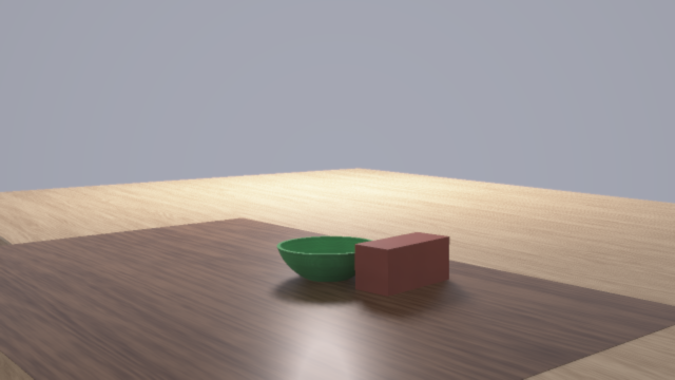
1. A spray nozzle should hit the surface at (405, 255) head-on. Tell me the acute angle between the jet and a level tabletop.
Approximately 0 degrees
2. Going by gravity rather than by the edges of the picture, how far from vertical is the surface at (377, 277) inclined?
Approximately 0 degrees
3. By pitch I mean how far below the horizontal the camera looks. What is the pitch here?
Approximately 6 degrees
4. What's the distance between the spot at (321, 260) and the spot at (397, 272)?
Approximately 7 cm
